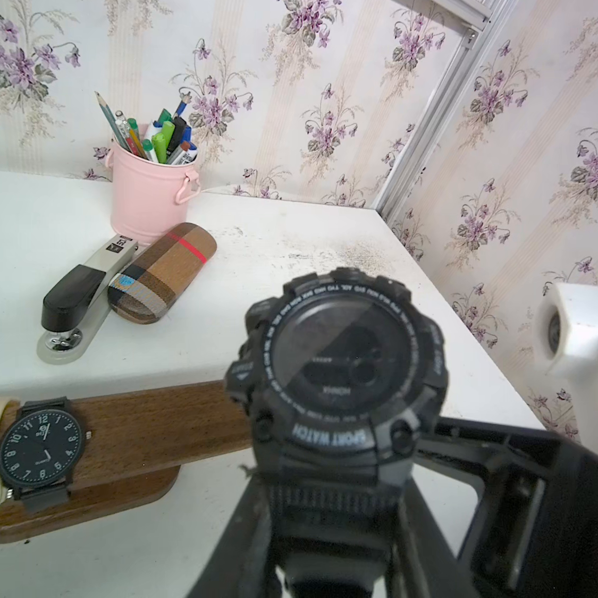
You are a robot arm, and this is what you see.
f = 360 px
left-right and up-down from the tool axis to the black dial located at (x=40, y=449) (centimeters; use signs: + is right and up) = (-16.6, -8.7)
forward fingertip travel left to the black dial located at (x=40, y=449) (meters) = 0.078
